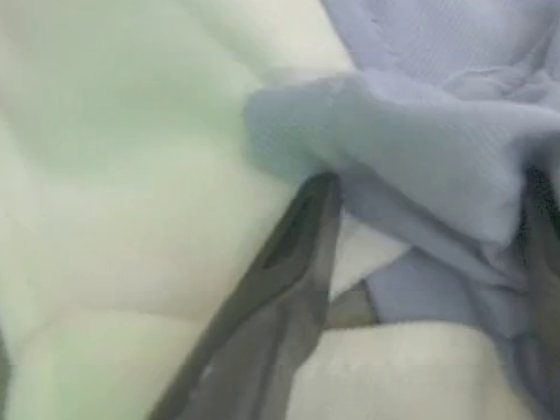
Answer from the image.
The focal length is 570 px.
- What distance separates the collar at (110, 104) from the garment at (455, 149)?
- 6.1 cm
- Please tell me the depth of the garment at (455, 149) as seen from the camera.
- 8.7 cm
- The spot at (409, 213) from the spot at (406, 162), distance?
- 1.1 cm
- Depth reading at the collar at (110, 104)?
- 10.6 cm
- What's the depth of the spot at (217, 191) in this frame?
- 10.6 cm
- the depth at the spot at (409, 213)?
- 9.9 cm
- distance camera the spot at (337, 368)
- 9.8 cm
